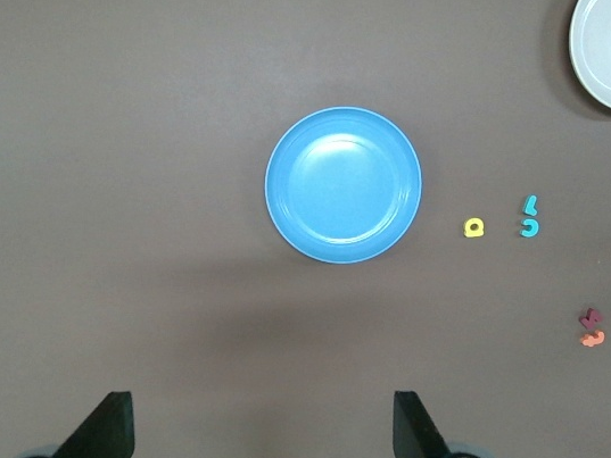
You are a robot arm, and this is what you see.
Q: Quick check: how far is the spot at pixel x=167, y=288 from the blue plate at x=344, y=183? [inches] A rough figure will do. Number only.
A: 11
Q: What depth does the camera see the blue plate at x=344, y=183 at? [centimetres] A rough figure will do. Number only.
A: 57
